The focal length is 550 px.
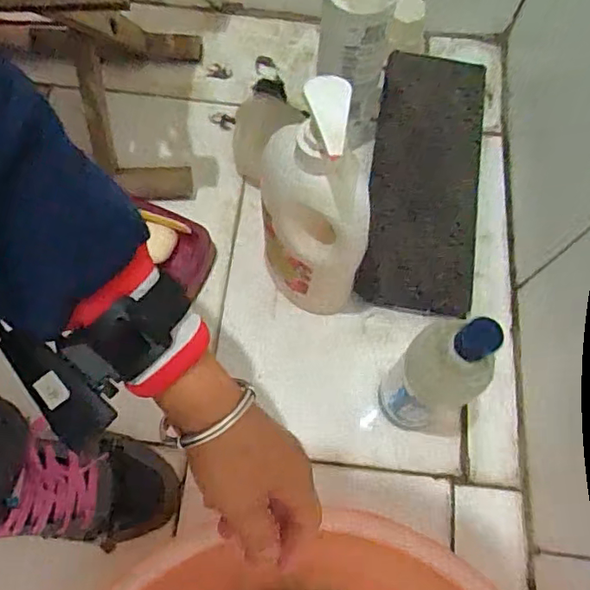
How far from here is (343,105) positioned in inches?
13.14

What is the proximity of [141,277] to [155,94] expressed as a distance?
1.518 feet

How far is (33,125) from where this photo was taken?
257mm

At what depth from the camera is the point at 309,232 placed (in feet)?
1.49

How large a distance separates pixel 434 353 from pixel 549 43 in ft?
1.67

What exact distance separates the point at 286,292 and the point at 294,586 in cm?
26.6

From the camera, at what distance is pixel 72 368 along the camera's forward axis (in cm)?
28.8

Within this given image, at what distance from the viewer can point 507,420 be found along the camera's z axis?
0.52 metres

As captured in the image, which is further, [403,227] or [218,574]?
[403,227]

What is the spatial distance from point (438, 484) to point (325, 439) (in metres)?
0.11

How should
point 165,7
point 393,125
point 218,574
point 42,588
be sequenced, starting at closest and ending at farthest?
point 218,574, point 42,588, point 393,125, point 165,7

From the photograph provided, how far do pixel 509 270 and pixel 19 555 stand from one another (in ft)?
1.83

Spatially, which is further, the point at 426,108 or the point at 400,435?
the point at 426,108

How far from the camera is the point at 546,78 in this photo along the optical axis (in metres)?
0.72

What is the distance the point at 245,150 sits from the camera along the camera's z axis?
63.0 centimetres

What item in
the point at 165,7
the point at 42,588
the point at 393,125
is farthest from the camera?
the point at 165,7

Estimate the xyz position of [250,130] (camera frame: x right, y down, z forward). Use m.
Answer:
(-0.051, -0.189, 0.637)

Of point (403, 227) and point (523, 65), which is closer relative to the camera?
point (403, 227)

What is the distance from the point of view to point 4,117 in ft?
0.82

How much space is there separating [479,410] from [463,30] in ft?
1.55

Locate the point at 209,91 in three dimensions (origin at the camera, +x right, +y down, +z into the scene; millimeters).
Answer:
(-103, -246, 667)

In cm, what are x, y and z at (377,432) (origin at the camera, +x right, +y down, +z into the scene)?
(7.9, 13.2, 52.8)

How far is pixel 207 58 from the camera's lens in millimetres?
681
